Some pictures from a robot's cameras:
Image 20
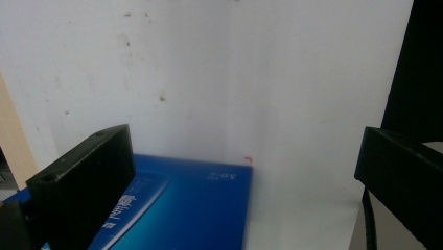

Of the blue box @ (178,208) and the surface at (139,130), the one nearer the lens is the blue box @ (178,208).
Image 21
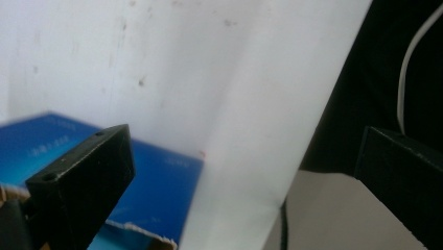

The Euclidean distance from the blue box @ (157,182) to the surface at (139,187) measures 0.022 m.
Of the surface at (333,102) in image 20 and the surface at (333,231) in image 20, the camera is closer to the surface at (333,102) in image 20.
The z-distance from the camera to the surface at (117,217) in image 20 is 0.213 m.
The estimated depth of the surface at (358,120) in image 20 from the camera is 0.253 m.
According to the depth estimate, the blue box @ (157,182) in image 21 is 0.266 m from the camera.
